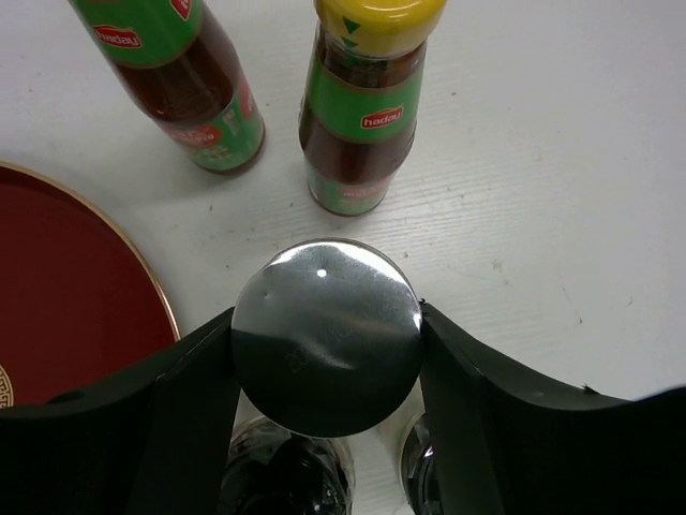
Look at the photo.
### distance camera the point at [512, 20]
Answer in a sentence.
That's 12 in.

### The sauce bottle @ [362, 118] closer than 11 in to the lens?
Yes.

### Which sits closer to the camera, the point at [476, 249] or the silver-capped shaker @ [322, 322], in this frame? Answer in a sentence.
The silver-capped shaker @ [322, 322] is closer to the camera.

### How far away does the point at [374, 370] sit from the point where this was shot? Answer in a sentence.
I'd estimate 5 in.

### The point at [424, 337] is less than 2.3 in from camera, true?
No.

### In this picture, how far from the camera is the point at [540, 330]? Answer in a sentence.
The camera is 11 in from the point at [540, 330].

